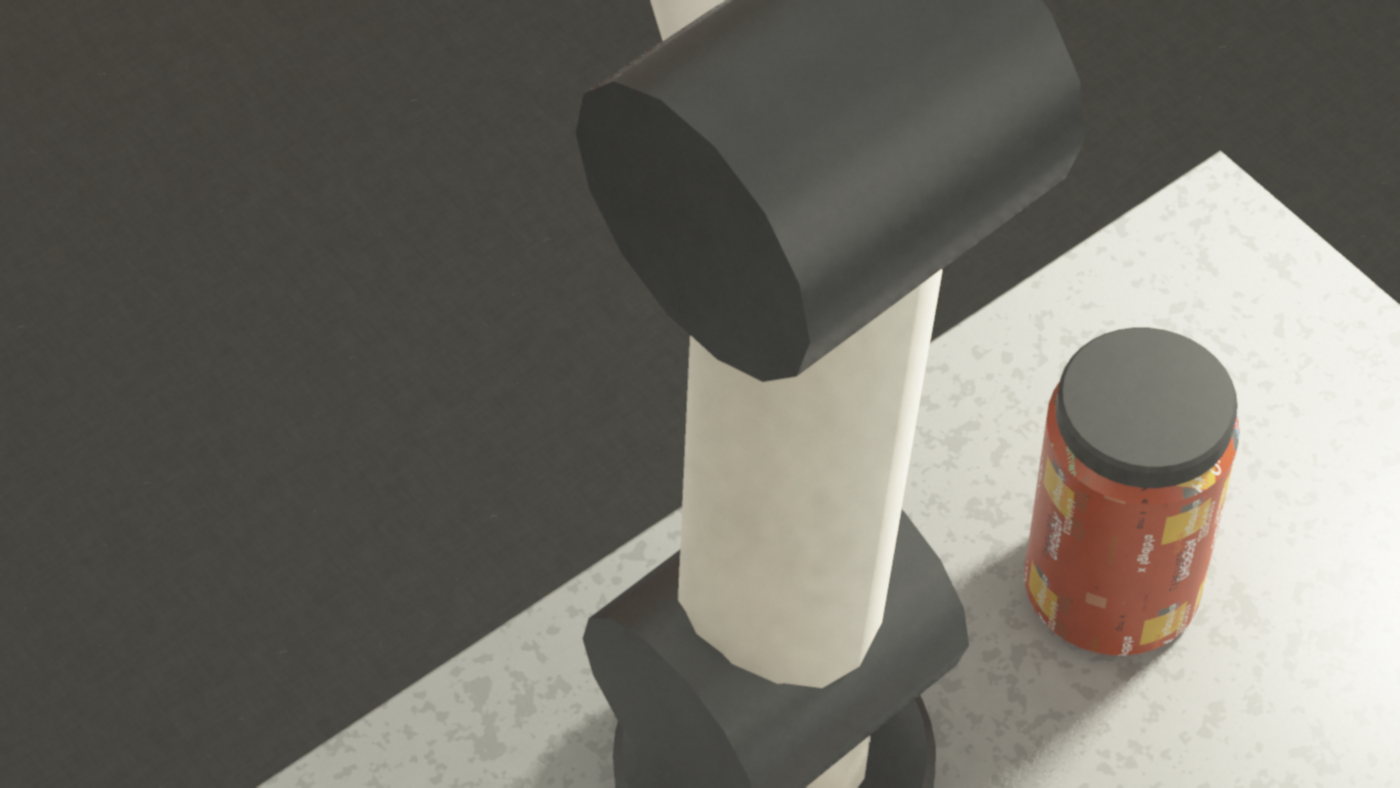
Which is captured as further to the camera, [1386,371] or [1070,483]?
[1386,371]

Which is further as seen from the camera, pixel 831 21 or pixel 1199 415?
pixel 1199 415

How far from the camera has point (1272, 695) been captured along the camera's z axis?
1.284m

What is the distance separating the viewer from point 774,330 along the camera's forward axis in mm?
854

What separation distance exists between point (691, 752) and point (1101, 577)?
0.696ft

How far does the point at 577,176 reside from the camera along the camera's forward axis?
2.551 metres

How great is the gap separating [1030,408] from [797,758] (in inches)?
12.35

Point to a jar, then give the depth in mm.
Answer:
[1130, 490], 1189 mm

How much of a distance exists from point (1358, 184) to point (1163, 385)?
55.03 inches

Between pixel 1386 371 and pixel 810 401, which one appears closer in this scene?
pixel 810 401

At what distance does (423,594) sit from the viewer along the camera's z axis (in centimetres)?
230.6

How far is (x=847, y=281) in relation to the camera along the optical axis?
837mm

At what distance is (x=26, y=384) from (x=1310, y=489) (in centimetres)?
137.5

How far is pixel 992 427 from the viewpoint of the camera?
136.8cm

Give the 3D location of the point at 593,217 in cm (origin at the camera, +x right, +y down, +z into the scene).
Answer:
(-9.2, -15.3, 252.4)

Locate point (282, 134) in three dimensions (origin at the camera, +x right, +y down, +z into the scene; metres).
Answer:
(-0.370, -0.230, 2.584)

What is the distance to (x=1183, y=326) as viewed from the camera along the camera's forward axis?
140.1 centimetres

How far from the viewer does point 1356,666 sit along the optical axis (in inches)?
50.84
